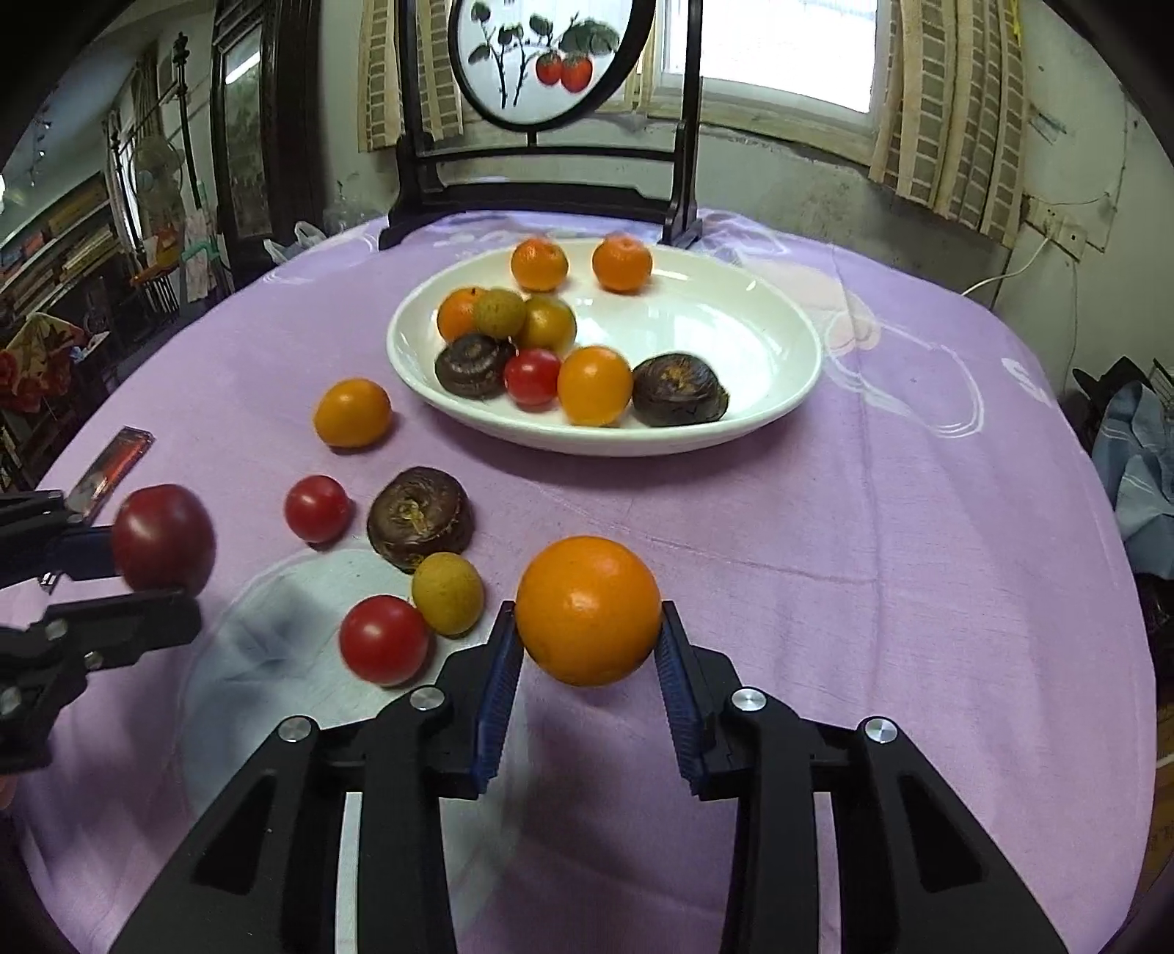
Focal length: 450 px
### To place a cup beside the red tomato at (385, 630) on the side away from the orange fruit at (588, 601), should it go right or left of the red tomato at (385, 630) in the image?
left

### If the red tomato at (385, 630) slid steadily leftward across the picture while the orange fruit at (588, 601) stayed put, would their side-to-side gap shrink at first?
no

